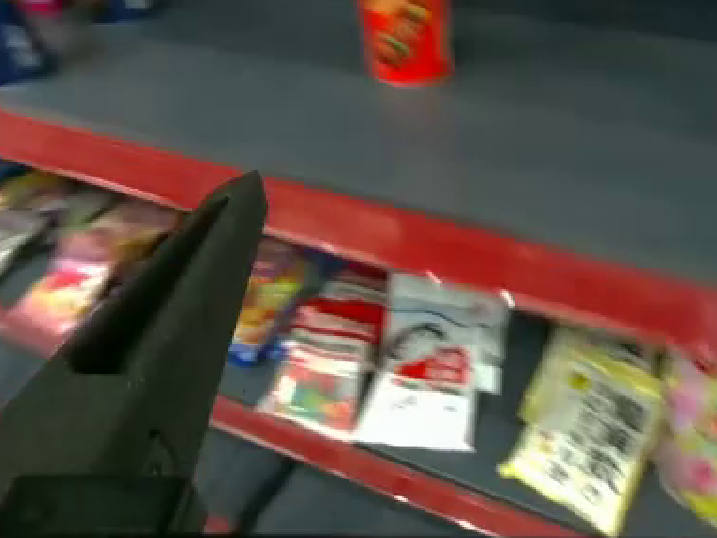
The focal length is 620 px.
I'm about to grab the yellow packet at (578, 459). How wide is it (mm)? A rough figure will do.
124
